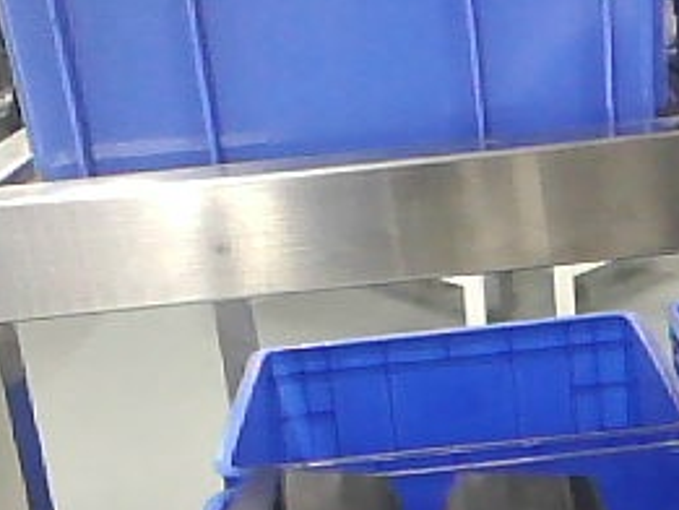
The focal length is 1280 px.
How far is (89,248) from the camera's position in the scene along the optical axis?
622 mm

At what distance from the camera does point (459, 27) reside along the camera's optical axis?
2.074ft

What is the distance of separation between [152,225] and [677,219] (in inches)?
9.86

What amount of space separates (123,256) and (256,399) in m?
0.674

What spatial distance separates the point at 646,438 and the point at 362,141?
57.9 centimetres

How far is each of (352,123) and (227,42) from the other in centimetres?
7.4

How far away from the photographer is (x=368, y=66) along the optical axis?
0.642m

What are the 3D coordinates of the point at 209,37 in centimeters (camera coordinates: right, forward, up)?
(-6.4, 64.4, 10.8)

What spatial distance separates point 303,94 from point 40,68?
0.133 metres

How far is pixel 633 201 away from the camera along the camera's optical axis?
604mm

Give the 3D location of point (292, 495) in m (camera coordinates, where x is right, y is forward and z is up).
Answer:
(-0.004, 0.112, -0.021)

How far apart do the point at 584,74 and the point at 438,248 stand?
0.379 ft

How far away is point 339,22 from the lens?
63.7 centimetres

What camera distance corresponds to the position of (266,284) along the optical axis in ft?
2.047

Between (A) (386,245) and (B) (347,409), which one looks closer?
(A) (386,245)

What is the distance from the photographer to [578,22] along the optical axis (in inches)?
24.70

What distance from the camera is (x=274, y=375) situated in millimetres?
1391

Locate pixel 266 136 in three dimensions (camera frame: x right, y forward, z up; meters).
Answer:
(-0.037, 0.655, 0.060)

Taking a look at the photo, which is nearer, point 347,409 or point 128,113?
point 128,113

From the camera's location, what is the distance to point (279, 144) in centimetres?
65.6
